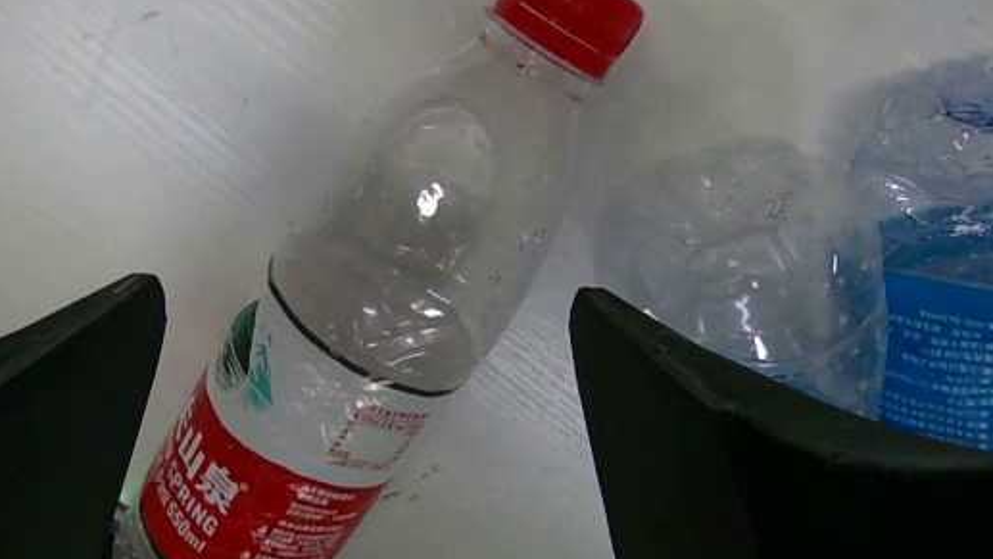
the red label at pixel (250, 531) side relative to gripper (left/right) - Left.
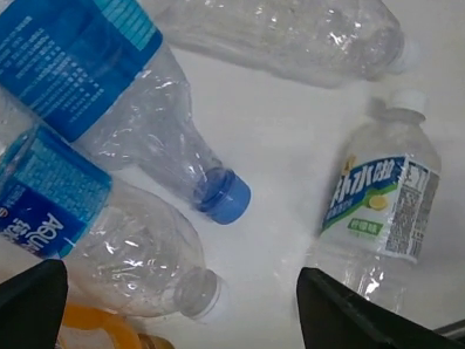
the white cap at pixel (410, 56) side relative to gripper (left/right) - Right.
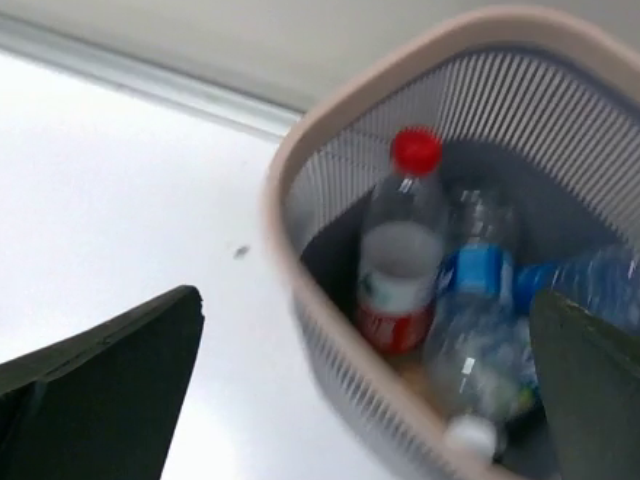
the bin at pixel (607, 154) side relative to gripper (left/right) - Right.
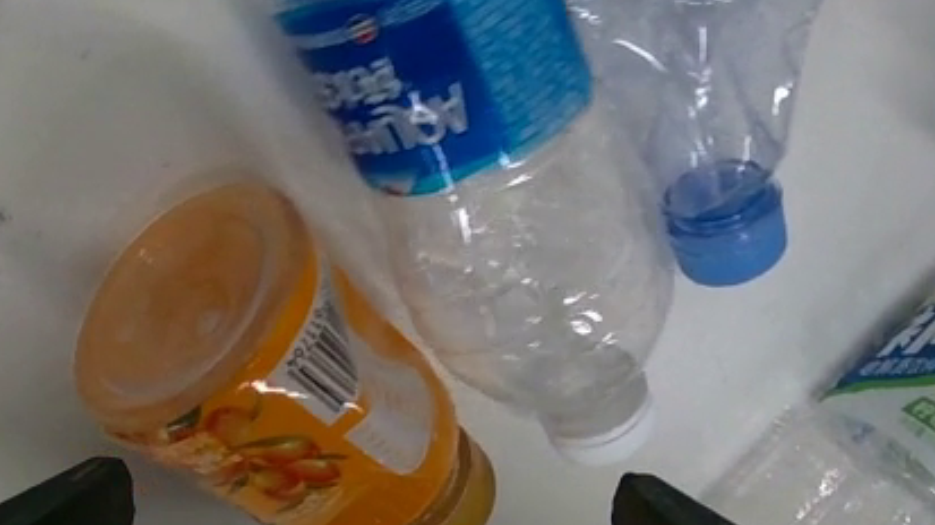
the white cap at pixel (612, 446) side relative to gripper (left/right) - Right.
